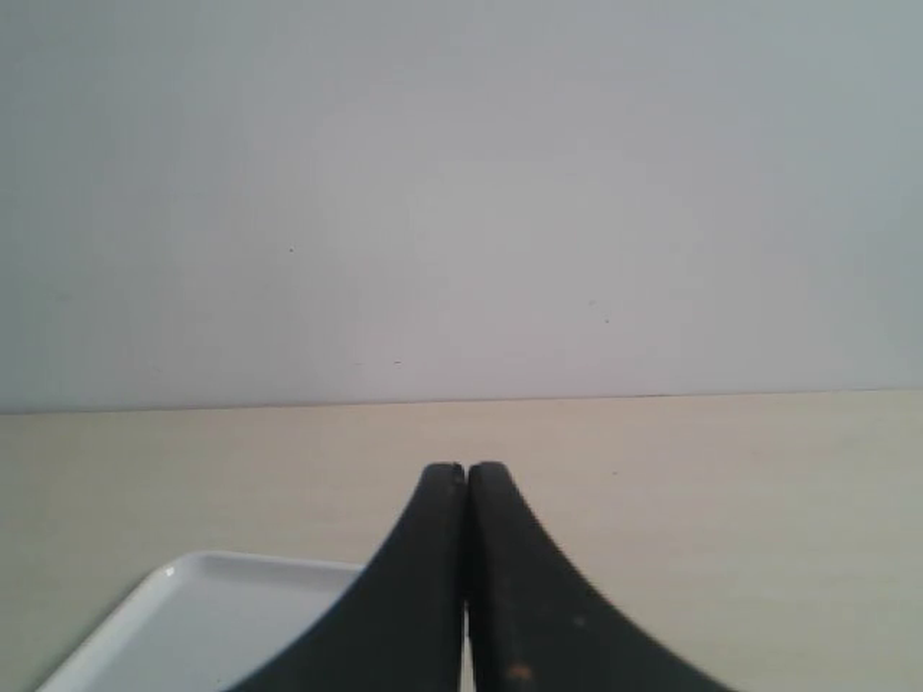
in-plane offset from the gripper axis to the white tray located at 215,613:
15.0 centimeters to the left, then 25.1 centimeters down
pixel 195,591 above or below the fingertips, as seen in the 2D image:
below
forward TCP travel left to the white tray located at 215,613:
25.3 centimeters
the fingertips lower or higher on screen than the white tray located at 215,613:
higher
